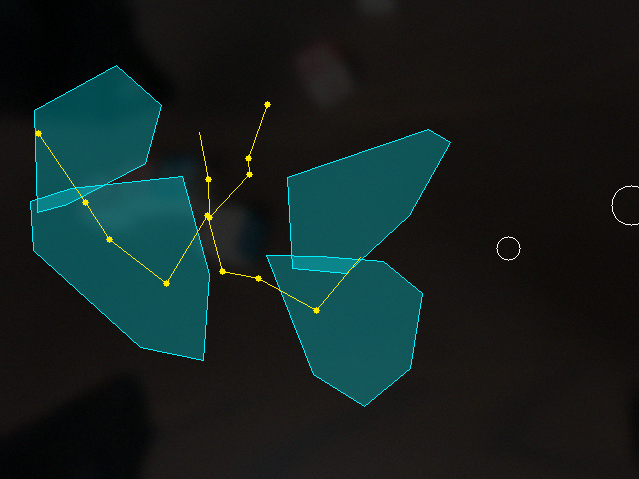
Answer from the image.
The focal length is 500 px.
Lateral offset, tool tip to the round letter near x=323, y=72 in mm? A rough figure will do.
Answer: 44 millimetres left
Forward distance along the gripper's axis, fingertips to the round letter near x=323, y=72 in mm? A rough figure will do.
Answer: roughly 299 millimetres
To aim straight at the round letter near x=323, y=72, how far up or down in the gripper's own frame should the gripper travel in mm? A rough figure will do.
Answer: 25 millimetres up
